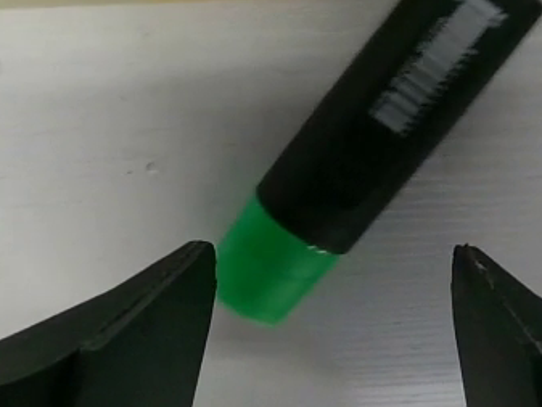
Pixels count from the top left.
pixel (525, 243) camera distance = 15.8cm
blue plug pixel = not in view
